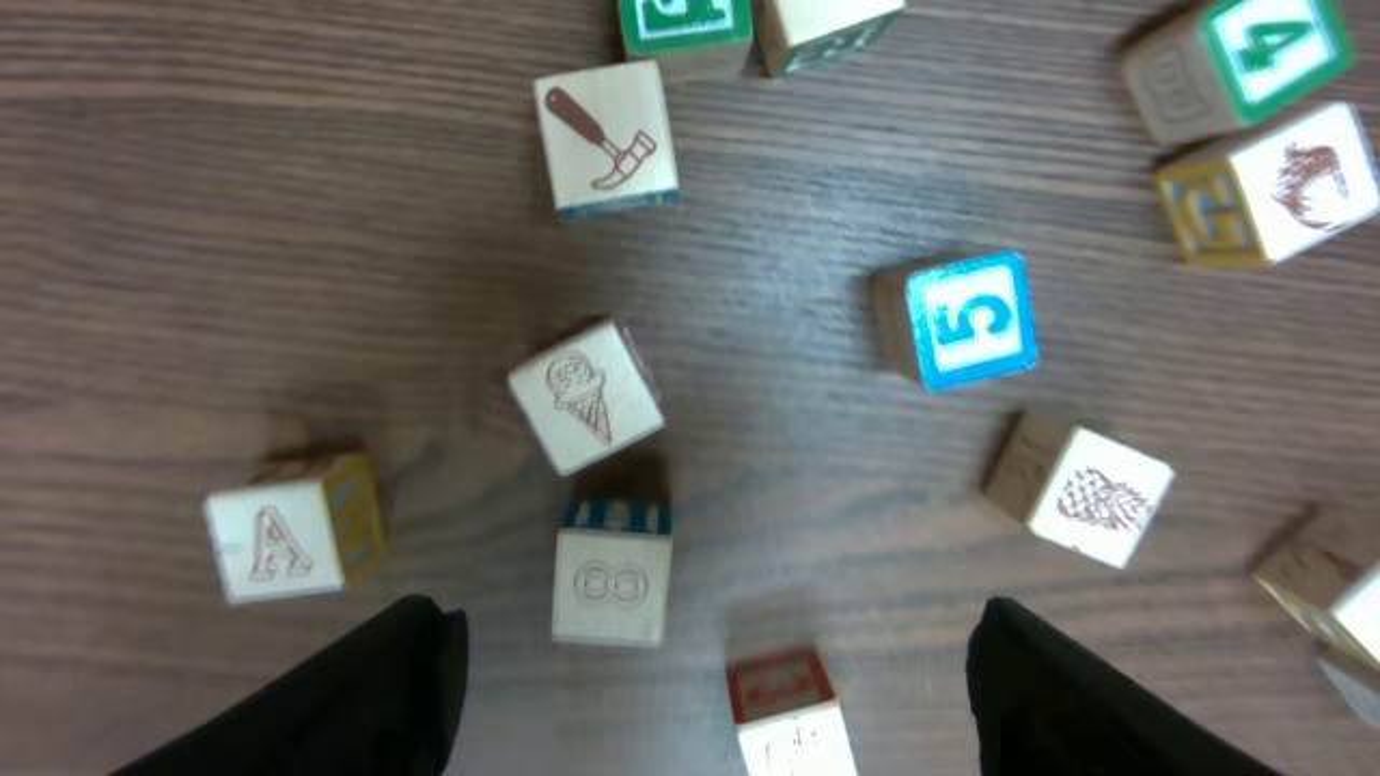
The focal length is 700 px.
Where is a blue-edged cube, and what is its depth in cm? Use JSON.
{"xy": [956, 315], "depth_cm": 17.4}
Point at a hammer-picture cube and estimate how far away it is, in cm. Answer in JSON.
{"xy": [600, 106], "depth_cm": 16.4}
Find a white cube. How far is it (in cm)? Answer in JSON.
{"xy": [1081, 486], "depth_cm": 18.3}
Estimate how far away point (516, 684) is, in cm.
22.0
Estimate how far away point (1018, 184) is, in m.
0.200
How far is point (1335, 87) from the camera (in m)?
0.198
